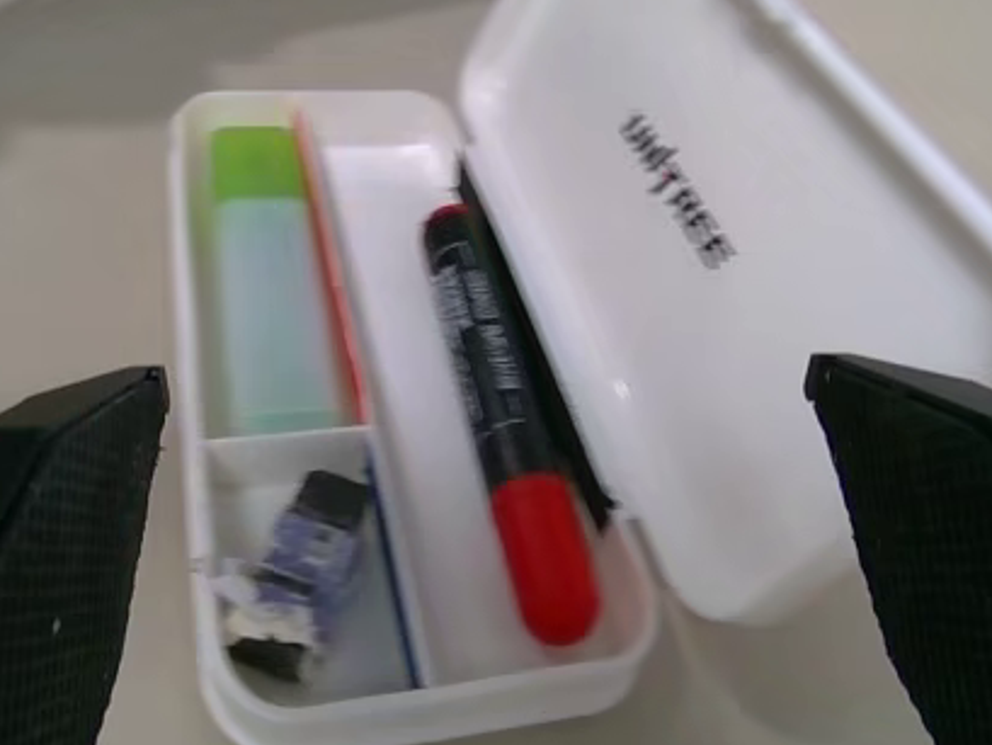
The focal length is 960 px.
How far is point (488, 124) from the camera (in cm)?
28.6
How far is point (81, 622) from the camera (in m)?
0.077
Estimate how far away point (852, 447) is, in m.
0.094
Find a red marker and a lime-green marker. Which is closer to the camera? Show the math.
Red marker: at (508, 423), depth ≈ 20.5 cm
Lime-green marker: at (263, 280), depth ≈ 23.6 cm
Comparison: 20.5 < 23.6
Answer: red marker
